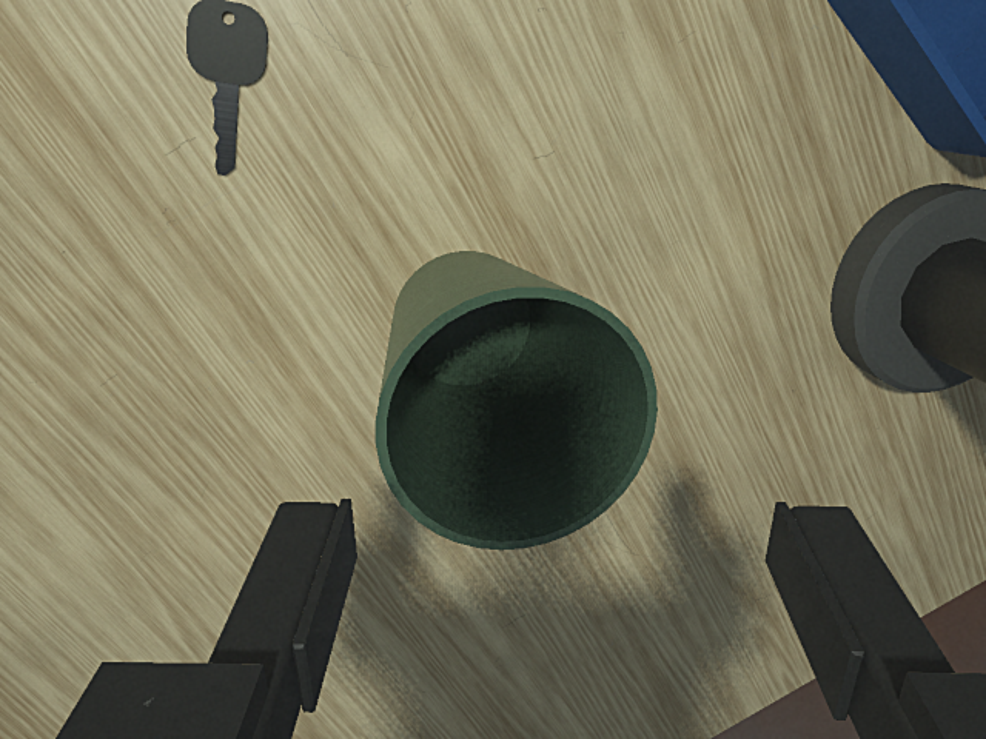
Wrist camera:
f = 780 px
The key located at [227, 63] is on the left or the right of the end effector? left
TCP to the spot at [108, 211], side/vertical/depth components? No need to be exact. 151 mm to the left, 21 mm up and 147 mm forward
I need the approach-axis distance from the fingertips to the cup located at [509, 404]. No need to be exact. 146 mm
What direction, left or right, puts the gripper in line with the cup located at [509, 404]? left
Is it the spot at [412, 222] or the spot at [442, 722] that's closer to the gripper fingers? the spot at [412, 222]
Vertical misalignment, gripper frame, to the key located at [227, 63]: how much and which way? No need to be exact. 69 mm up
